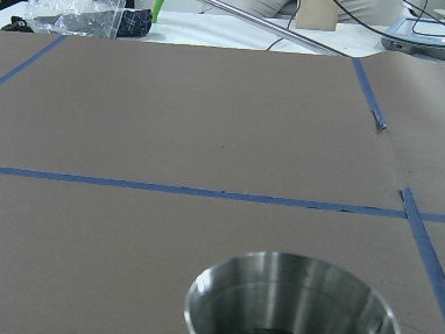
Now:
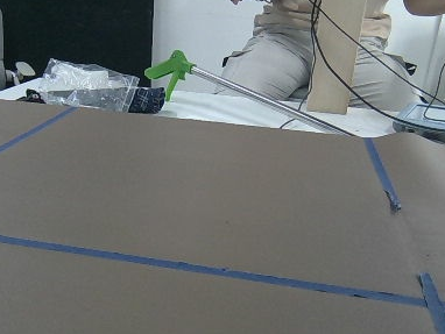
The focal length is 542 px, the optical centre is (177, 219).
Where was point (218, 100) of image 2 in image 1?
[206, 20]
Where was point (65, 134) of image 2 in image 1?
[60, 64]
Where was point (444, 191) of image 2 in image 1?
[427, 109]
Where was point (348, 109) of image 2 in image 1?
[337, 26]
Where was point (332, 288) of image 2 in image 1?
[322, 204]
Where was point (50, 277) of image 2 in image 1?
[66, 205]
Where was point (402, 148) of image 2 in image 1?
[389, 67]
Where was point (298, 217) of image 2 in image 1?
[290, 139]
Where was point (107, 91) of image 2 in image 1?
[94, 15]
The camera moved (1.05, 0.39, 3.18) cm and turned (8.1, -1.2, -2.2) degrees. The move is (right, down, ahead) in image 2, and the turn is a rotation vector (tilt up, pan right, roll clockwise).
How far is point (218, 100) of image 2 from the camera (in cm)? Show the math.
Match in image 1: (206, 20)
Lens distortion: small
Without the rotation = (206, 20) rotated by (-8.1, 1.2, 2.2) degrees = (222, 104)
Shift in x = 222 - 218 = 4 px, too small to triangulate
Depth: about 135.4 cm
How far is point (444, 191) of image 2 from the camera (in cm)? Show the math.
Match in image 1: (427, 109)
Lens distortion: small
Without the rotation = (427, 109) rotated by (-8.1, 1.2, 2.2) degrees = (439, 196)
Shift in x = 439 - 444 = -5 px, too small to triangulate
Depth: about 53.7 cm
